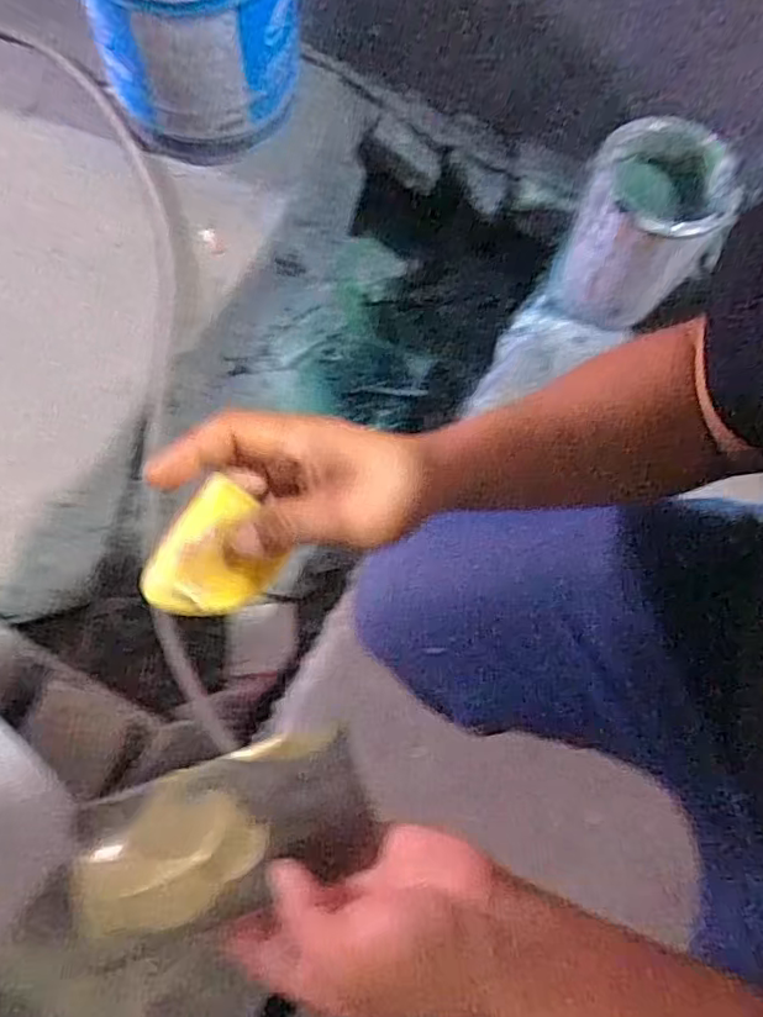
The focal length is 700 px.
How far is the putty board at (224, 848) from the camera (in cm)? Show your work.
Edges: (70, 897), (365, 790)
True size ≈ 14.2 cm
Apparent size = sqrt((365 - 70)^2 + (897 - 790)^2) = 314 px
Depth = focal length * true size / apparent size = 700 * 14.2 / 314 = 31.7 cm
